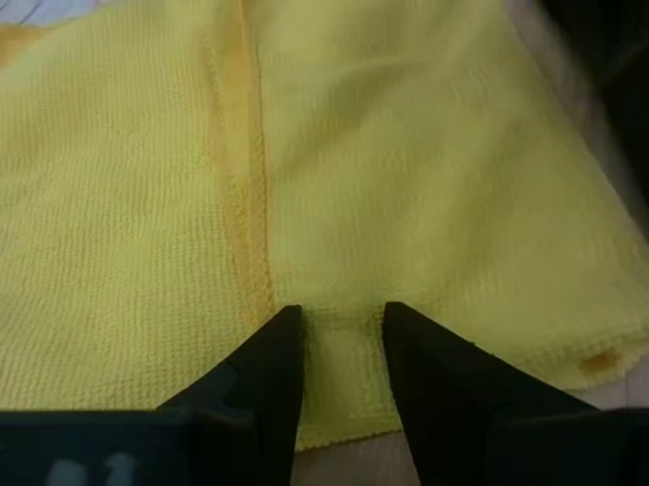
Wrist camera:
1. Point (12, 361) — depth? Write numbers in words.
eleven centimetres
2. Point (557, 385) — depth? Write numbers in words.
ten centimetres
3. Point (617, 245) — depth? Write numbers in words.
twelve centimetres
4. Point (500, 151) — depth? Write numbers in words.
thirteen centimetres
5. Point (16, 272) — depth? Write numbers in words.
twelve centimetres
